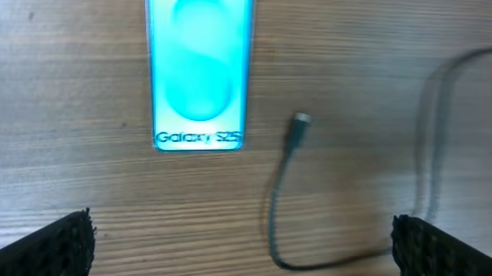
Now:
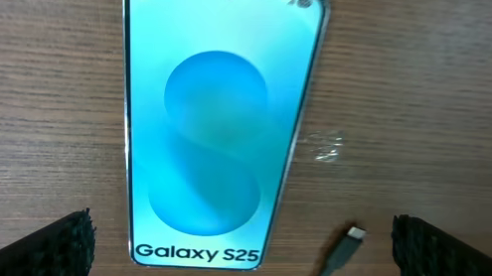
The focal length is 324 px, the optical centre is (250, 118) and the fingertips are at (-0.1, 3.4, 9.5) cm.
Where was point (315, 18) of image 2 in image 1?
out of view
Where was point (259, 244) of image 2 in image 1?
[238, 125]
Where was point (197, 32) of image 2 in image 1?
out of view
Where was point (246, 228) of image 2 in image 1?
[227, 112]
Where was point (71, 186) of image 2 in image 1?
[114, 92]
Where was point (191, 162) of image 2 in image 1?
[189, 63]
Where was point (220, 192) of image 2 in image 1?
[208, 84]
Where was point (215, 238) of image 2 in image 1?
[209, 122]
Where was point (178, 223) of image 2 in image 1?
[184, 112]
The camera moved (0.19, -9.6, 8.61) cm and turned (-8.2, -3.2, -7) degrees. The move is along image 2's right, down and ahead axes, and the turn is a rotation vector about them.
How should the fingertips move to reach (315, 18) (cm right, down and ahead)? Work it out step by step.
Same point in image 1: out of view, so can't triangulate
Depth ≈ 11.7 cm
Right of the camera = (x − centre x) × depth ÷ focal length = (315 − 250) × 11.7 ÷ 324 = 2.3 cm
Down from the camera = (y − centre y) × depth ÷ focal length = (18 − 118) × 11.7 ÷ 324 = -3.6 cm
From the fingertips = (right, down, depth) − fingertips = (2.3, -3.6, 11.7) − (-0.1, 3.4, 9.5) = (2.4, -7.0, 2.2) cm
Would the fingertips close on that exact spot? no
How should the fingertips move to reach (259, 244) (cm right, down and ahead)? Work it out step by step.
Same point in image 1: (238, 125)
Lens distortion: small
With the camera's turn undone = (238, 125) rotated by (8.2, 3.2, 7) degrees = (258, 78)
Shift in y = 78 − 244 = -166 px
Pixels from centre = 78 − 118 = -40 px
Depth = (focal length × move down − pixels from centre × move ahead) ÷ shift = (324 × (-9.6) − (-40) × 8.61) ÷ (-166) = (-3110.4 − (-344.4)) ÷ (-166) = -2766 ÷ (-166) = 16.7 cm
Right of the camera = (x − centre x) × depth ÷ focal length = (259 − 250) × 16.7 ÷ 324 = 0.5 cm
Down from the camera = (y − centre y) × depth ÷ focal length = (244 − 118) × 16.7 ÷ 324 = 6.5 cm
From the fingertips = (right, down, depth) − fingertips = (0.5, 6.5, 16.7) − (-0.1, 3.4, 9.5) = (0.6, 3.1, 7.2) cm
Would the fingertips close on that exact spot? no
